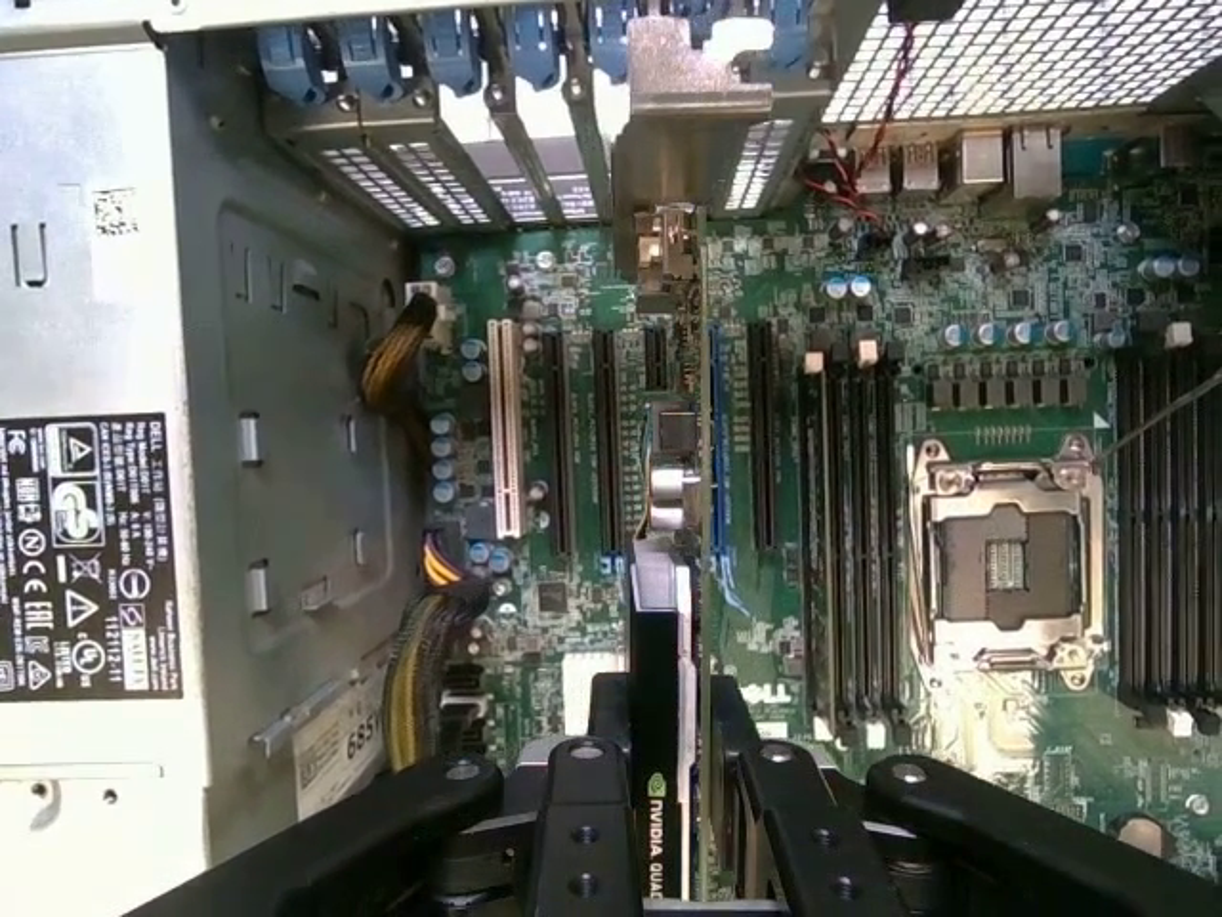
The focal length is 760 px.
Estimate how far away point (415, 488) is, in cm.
30.5
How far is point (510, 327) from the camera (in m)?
0.29
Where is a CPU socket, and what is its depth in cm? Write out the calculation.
Pixel: (1007, 533)
Endpoints: (1006, 462), (1009, 670)
Apparent size = sqrt((1009 - 1006)^2 + (670 - 462)^2) = 208 px
Actual size: about 8.3 cm
Depth = focal length * actual size / apparent size = 760 * 8.3 / 208 = 30.3 cm
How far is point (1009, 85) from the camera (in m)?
0.23
